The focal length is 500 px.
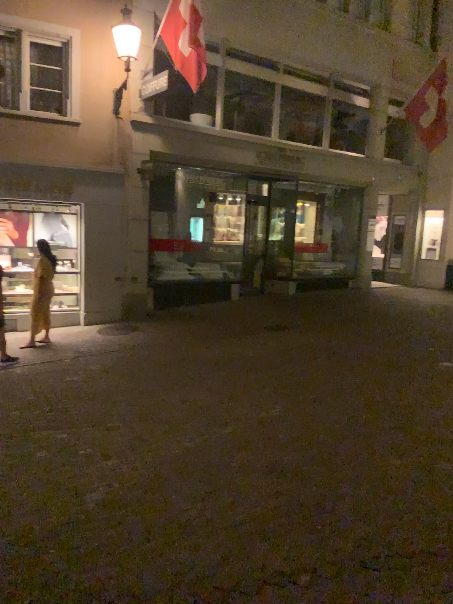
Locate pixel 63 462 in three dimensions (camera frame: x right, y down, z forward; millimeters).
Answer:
(-1175, 1213, 3650)

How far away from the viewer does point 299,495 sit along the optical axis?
304 centimetres

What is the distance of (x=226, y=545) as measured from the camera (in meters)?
2.59

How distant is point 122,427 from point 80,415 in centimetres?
56

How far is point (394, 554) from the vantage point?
96.4 inches

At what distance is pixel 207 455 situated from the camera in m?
3.66

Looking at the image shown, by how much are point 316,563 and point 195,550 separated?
23.9 inches

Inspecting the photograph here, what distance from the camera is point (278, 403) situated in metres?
4.75

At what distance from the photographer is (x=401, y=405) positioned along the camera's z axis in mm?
4500

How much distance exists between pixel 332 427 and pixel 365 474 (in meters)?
0.84

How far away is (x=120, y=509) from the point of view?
297cm

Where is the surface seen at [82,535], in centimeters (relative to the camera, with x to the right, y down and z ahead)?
(-78, 131, 273)

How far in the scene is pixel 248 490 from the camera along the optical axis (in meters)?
3.12

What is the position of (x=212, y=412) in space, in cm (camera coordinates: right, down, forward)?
(-12, 107, 456)

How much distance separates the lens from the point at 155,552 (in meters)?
2.56
